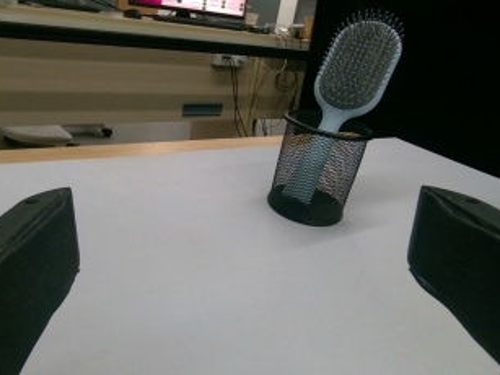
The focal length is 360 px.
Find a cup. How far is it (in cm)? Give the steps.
Location: (320, 158)
Opposite edges: (302, 222), (326, 132)
Span in pixels = sqrt((326 - 302)^2 + (222 - 132)^2) = 93 px
Physical span ≈ 9.4 cm
Distance from the camera = focal length * physical span / span in pixels = 360 * 9.4 / 93 = 36.4 cm
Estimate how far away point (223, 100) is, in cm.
169.7
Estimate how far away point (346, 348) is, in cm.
22.3
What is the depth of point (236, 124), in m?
1.78
